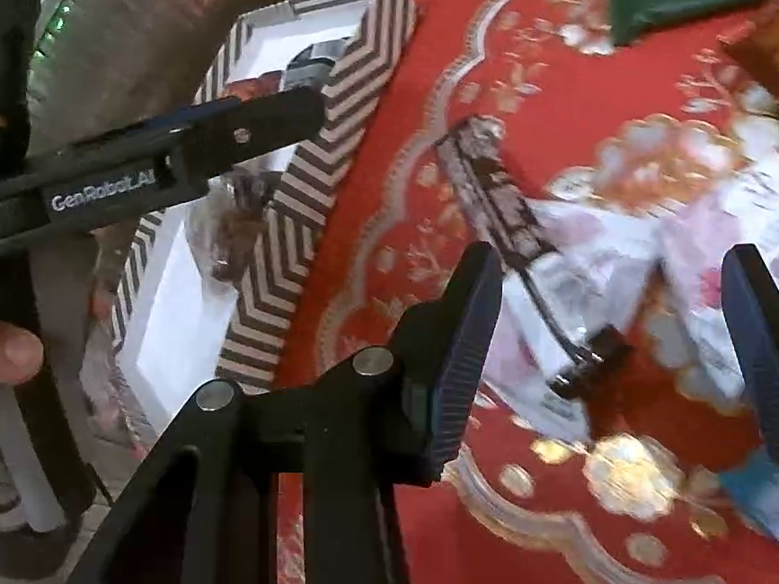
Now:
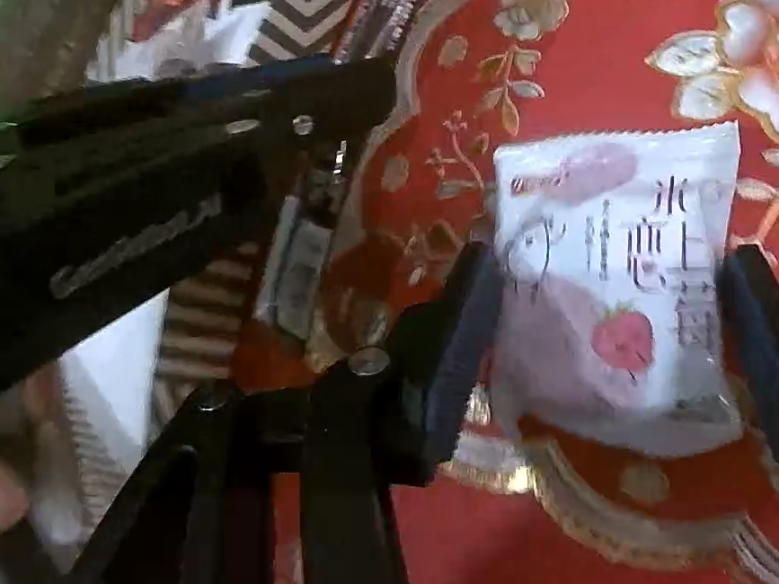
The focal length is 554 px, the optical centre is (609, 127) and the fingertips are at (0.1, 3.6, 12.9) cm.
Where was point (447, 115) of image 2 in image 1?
[421, 222]
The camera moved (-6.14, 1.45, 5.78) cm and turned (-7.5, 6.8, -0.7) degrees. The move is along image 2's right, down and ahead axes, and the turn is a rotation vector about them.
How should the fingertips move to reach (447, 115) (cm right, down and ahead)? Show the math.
Match in image 1: (421, 222)
Lens distortion: too large to triangulate
Estimated depth ≈ 17.1 cm
Right of the camera = (x - centre x) × depth / focal length = (447 - 609) × 17.1 / 554 = -5.0 cm
Down from the camera = (y - centre y) × depth / focal length = (115 - 127) × 17.1 / 554 = -0.4 cm
Offset = (right, down, depth) - fingertips = (-5.0, -0.4, 17.1) - (0.1, 3.6, 12.9) = (-5.1, -4.0, 4.2) cm
Between the fingers? no
